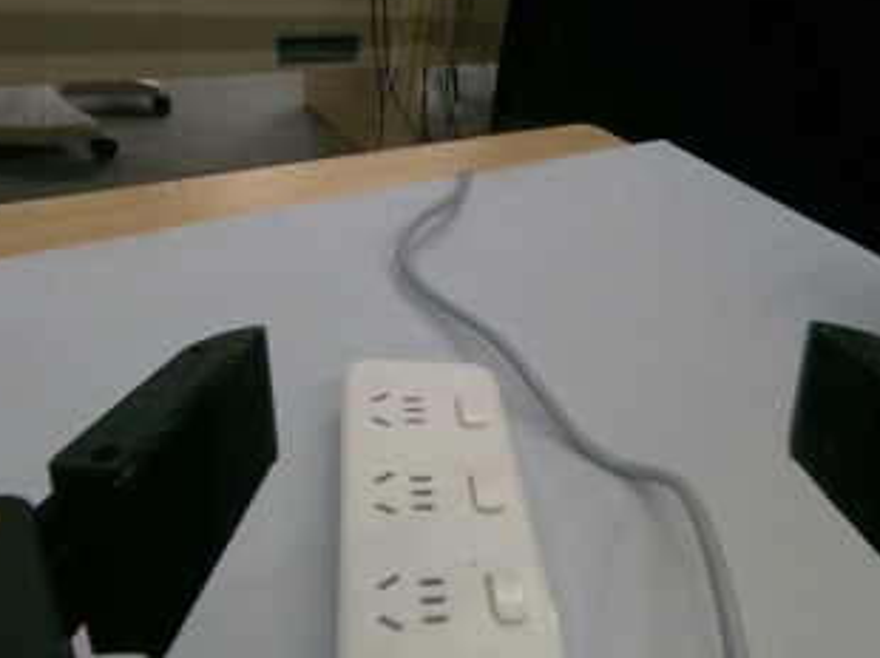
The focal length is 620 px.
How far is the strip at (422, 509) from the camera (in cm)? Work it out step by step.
Real size: about 6.9 cm
Opposite edges: (342, 509), (526, 509)
Apparent size = 526 - 342 = 184 px
Distance from the camera = focal length * real size / apparent size = 620 * 6.9 / 184 = 23.2 cm
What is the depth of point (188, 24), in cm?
129.8
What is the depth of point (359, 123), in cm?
185.9
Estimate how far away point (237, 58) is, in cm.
139.8
